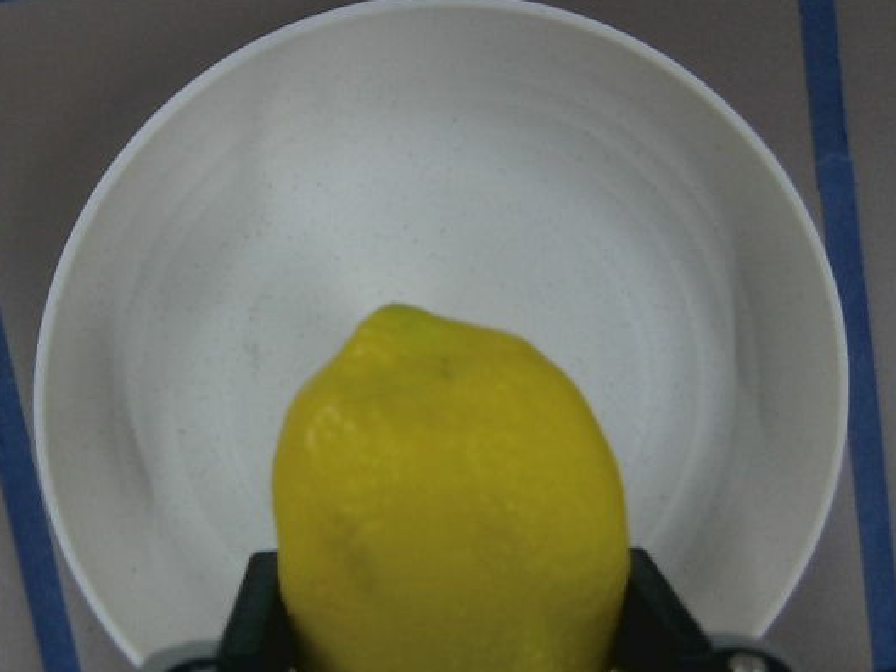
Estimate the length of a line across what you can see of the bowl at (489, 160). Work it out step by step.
True size ≈ 19.3 cm
Opposite edges: (39, 340), (838, 303)
Size in pixels = √((838 − 39)² + (340 − 303)²) = 800 px
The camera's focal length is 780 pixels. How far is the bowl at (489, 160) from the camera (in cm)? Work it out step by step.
Depth = focal length × true size ÷ size in pixels = 780 × 19.3 ÷ 800 = 18.8 cm
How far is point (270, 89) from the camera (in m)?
0.189
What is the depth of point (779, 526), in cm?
20.5
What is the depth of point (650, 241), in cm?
20.9
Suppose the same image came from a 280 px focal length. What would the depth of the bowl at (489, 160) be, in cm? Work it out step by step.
Depth = focal length × true size ÷ size in pixels = 280 × 19.3 ÷ 800 = 6.8 cm
